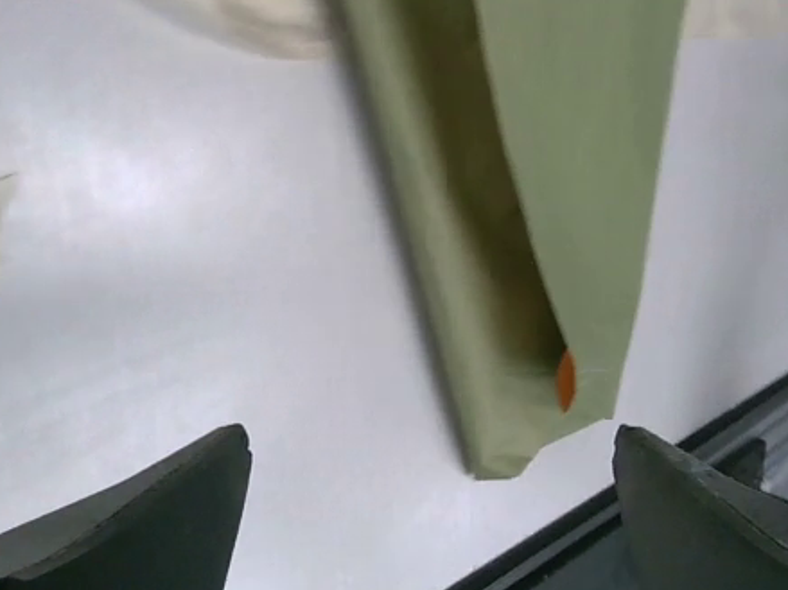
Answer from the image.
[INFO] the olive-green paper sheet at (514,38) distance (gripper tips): 18.0 cm
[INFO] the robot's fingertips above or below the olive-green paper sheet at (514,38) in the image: below
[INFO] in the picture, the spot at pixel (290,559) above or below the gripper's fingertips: below
